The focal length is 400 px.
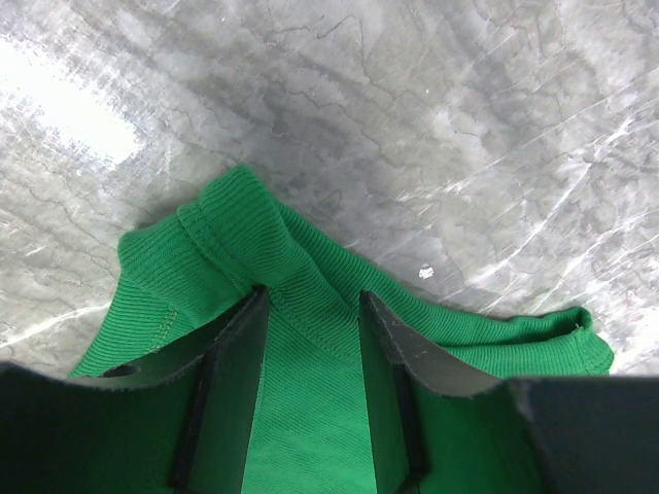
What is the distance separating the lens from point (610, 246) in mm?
178

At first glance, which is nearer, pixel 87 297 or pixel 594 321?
pixel 87 297

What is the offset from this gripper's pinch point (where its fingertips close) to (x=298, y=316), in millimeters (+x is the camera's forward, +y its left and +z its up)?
(6, 6, -8)

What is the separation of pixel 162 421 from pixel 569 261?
17.8 cm

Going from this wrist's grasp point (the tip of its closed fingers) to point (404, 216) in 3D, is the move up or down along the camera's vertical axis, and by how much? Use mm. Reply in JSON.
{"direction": "up", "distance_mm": 30}

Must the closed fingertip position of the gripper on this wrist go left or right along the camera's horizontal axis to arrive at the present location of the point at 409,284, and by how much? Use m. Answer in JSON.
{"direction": "right", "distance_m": 0.039}

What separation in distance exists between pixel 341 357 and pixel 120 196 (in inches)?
4.17

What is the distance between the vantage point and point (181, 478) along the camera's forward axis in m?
0.072

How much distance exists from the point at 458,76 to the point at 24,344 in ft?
0.570

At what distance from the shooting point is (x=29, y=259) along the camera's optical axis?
0.127 metres

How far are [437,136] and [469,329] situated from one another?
90 mm

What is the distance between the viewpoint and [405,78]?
123mm

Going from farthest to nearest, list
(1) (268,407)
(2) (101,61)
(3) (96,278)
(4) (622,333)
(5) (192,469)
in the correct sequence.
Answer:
(4) (622,333) > (1) (268,407) > (3) (96,278) > (2) (101,61) > (5) (192,469)

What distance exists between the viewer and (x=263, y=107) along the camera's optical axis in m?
0.119

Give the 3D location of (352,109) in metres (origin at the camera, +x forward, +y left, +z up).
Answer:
(0.125, -0.008, 0.043)

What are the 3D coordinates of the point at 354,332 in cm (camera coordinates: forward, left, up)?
(16.4, -1.1, -3.4)

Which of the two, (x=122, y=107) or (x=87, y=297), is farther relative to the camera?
(x=87, y=297)

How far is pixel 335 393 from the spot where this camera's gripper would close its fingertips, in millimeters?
62

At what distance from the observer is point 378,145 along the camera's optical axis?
0.434 feet

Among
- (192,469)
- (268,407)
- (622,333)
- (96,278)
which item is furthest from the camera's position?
(622,333)

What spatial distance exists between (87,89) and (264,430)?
0.521 feet

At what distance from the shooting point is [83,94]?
0.108 meters

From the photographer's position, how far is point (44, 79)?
10.4cm

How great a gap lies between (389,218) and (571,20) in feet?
0.276

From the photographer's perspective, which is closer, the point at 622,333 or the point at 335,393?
the point at 335,393

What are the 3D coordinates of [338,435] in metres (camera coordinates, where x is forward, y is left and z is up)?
(0.203, -0.005, -0.094)

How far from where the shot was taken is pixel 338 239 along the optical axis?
0.147 meters
